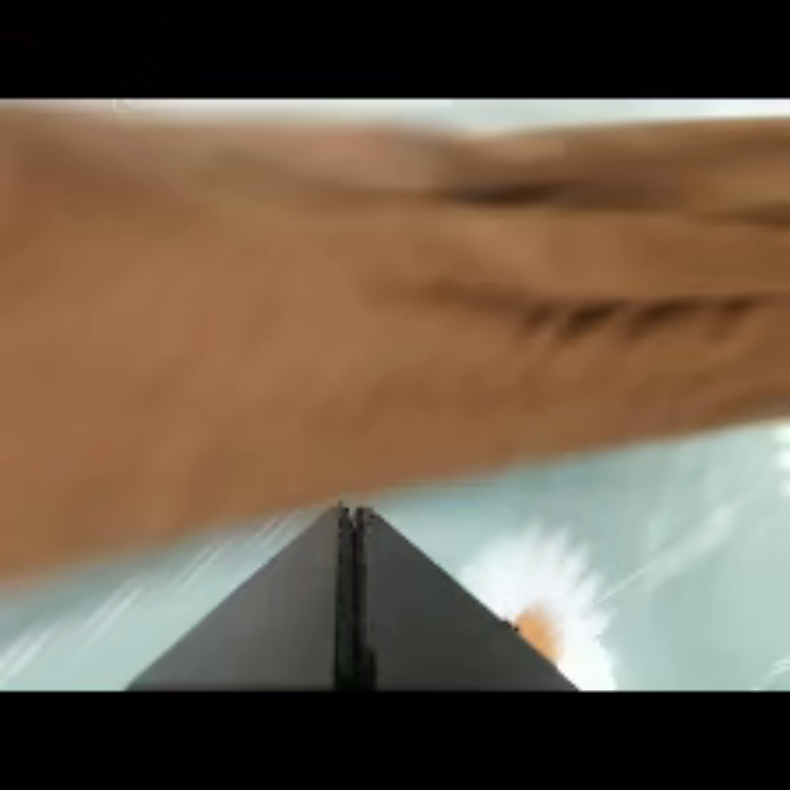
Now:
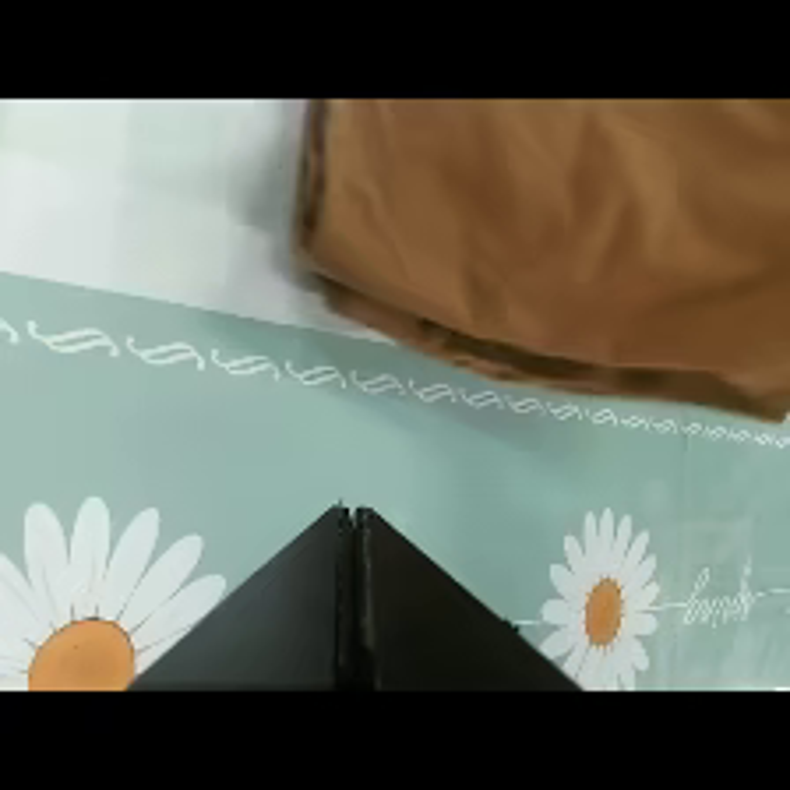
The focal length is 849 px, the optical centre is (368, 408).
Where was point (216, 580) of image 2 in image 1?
out of view
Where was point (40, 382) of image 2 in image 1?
out of view
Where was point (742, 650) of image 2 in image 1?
[736, 572]
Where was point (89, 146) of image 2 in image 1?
out of view
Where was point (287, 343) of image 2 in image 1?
out of view
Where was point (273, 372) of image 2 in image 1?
out of view
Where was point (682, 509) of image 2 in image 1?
[599, 479]
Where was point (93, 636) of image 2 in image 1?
out of view
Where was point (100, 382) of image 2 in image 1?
out of view
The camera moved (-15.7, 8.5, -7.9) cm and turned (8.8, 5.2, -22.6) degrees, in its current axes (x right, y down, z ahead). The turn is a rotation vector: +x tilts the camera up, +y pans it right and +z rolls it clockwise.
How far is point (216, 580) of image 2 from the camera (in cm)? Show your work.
Same point in image 1: out of view, so can't triangulate
Estimated depth ≈ 32.3 cm
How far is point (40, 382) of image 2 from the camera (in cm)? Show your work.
Same point in image 1: out of view, so can't triangulate
Estimated depth ≈ 28.0 cm
